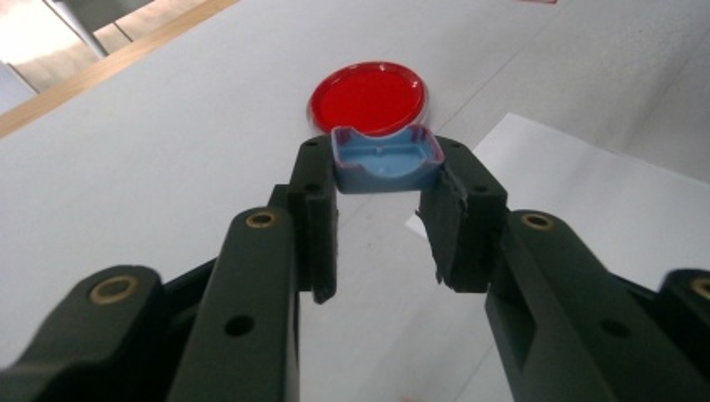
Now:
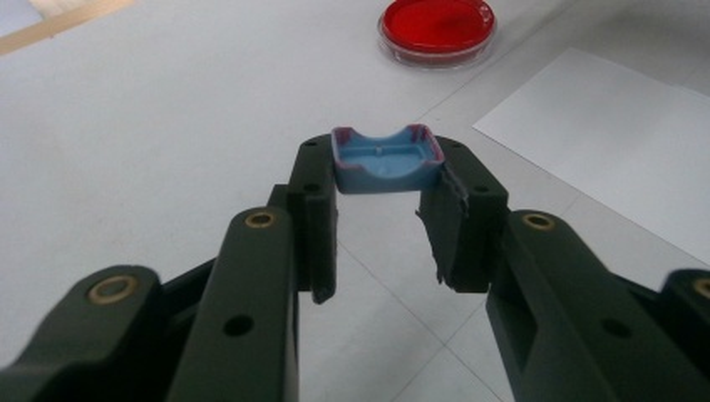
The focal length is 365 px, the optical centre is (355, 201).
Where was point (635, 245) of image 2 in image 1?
hidden
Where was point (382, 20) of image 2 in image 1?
[310, 108]
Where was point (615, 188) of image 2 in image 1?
hidden
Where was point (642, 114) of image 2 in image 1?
[585, 192]
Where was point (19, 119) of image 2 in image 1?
out of view
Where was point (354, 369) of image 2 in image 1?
out of view
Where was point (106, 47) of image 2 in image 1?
[40, 157]
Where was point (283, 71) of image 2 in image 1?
[214, 170]
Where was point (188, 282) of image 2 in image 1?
on the gripper
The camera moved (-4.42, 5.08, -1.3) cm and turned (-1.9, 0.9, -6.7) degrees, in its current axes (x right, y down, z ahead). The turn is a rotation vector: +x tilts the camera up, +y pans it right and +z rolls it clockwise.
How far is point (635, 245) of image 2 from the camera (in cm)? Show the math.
In image 1: hidden, so can't triangulate
Depth ≈ 15.6 cm
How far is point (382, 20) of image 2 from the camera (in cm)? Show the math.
In image 1: (310, 108)
Lens distortion: small
Without the rotation = (310, 108) rotated by (1.9, -0.9, 6.7) degrees = (316, 90)
Parallax in y = 90 - 20 = 70 px
Pixels from centre = 90 - 201 = -111 px
Depth = (focal length * move down - pixels from centre * move ahead) / parallax = (365 * 5.08 - (-111) * (-1.3)) / 70 = (1854.2 - 144.3) / 70 = 1709.9 / 70 = 24.4 cm
